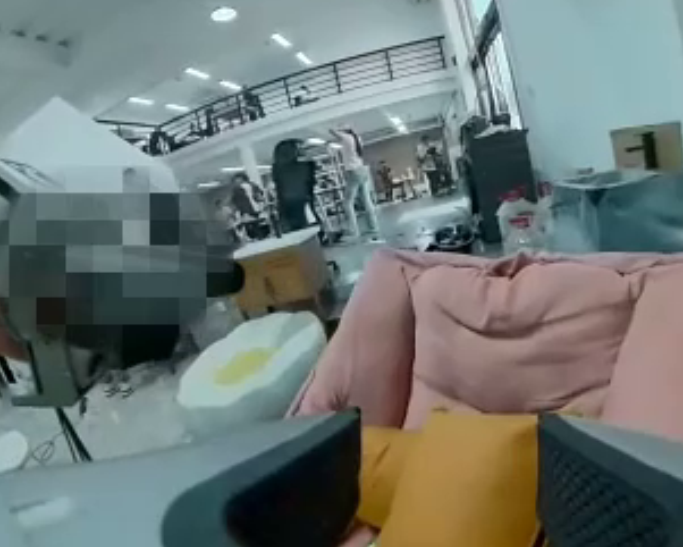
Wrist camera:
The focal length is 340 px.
From the lens, point 377,416 is about 60.5 cm away.
As for point 543,298 and point 536,123, the farther away is point 536,123.
The 3D distance between point 402,76 and point 377,416 comes to 535.6 cm.
Point 536,123 and point 622,228 sit about 200.8 cm from each other.
The estimated depth of point 622,228 from the camera is 96.3 cm.
Point 402,76 appears at a camera distance of 475.2 cm.
The z-distance from the camera to point 561,352 is 36.2 cm.
In this image, the depth of point 307,536 is roughly 7.5 cm.
